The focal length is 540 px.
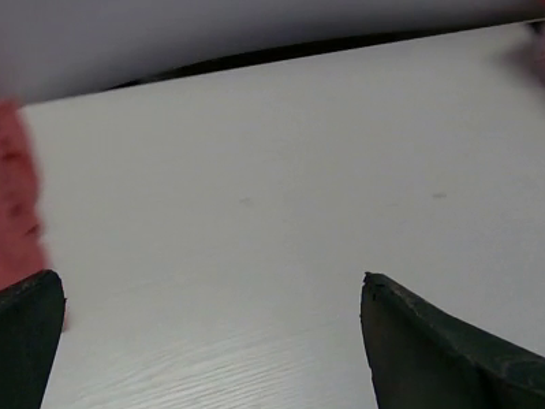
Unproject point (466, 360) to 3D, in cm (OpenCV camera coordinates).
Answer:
(3.1, 2.5, 8.7)

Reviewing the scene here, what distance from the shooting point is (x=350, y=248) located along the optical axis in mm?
522

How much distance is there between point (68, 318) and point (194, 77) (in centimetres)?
30.0

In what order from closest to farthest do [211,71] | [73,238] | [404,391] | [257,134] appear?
[404,391] < [73,238] < [257,134] < [211,71]

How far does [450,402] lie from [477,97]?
0.637 m

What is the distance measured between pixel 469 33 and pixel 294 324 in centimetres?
48.2

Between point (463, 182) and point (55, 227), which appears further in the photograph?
point (463, 182)

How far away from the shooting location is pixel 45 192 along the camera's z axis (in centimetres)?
48.7

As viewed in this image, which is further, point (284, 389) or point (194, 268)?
point (194, 268)

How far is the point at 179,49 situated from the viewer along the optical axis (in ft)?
1.946

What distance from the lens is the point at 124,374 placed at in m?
0.418

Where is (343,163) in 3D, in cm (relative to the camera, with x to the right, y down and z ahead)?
(7.4, -4.3, 57.4)

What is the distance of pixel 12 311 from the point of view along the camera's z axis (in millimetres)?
111

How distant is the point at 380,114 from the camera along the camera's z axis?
622 mm

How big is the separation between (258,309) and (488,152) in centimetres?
33.2

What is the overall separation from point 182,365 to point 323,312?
0.438 ft

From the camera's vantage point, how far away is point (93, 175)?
0.506 metres

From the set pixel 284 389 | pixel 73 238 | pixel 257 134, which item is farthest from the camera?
pixel 257 134

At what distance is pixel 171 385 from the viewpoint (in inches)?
16.58

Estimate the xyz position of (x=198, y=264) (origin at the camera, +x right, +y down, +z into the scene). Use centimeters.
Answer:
(-6.7, 5.4, 48.0)

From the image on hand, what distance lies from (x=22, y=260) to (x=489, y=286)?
42.8 cm

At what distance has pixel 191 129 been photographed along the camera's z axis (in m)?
0.559

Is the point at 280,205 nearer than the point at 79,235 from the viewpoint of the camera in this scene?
No
